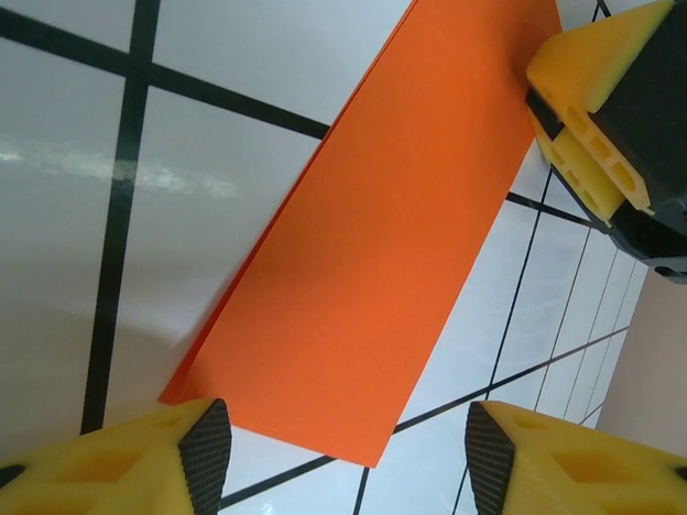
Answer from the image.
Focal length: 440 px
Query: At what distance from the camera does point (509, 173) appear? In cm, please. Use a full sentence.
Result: The z-distance from the camera to point (509, 173) is 18.4cm.
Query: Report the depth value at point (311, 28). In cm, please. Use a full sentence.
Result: From the viewpoint of this photo, point (311, 28) is 9.7cm away.
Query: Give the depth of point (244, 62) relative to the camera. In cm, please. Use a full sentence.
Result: From the viewpoint of this photo, point (244, 62) is 8.8cm away.
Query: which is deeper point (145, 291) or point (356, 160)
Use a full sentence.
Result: As for point (145, 291) and point (356, 160), the farther away is point (356, 160).
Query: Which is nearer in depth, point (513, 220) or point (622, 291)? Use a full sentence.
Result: In the depth comparison of point (513, 220) and point (622, 291), the closer one is point (513, 220).
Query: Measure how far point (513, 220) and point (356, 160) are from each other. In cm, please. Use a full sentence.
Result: The segment joining point (513, 220) and point (356, 160) has a length of 11.3cm.
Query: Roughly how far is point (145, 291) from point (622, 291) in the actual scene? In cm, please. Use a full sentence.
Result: A string stretched from point (145, 291) to point (622, 291) would measure 47.7cm.
